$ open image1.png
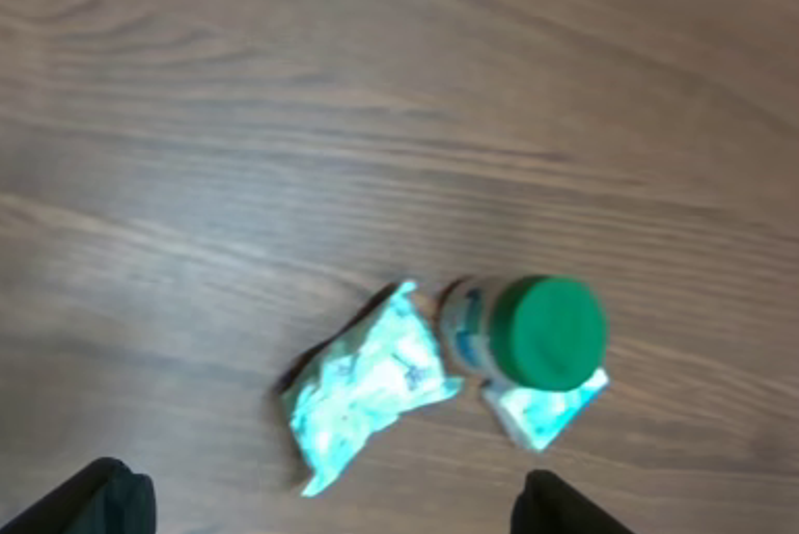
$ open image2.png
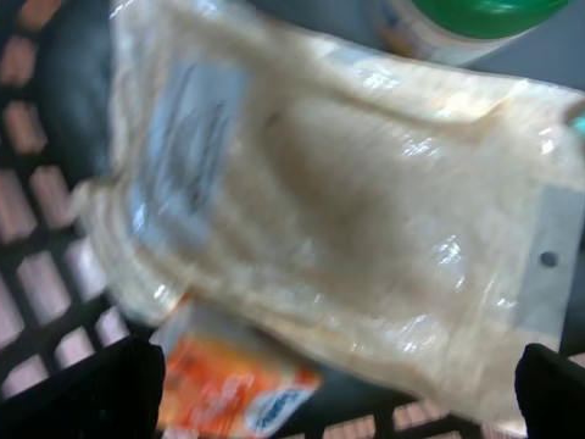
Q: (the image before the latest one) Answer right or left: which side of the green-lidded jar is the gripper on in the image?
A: left
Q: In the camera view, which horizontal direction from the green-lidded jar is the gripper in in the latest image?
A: left
